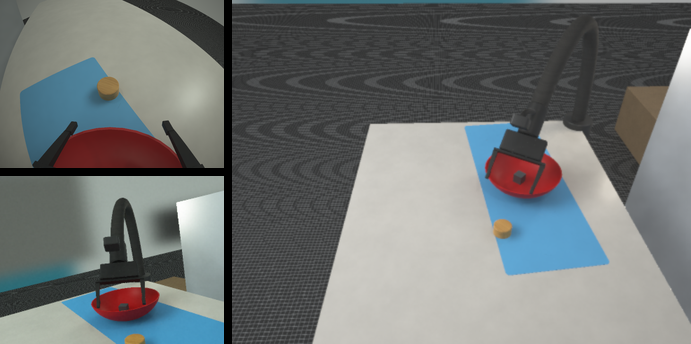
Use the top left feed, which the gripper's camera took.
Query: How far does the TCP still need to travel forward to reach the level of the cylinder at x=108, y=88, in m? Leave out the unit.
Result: 0.083
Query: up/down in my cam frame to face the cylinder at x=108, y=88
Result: up
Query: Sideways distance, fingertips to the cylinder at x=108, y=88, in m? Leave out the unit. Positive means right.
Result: -0.022
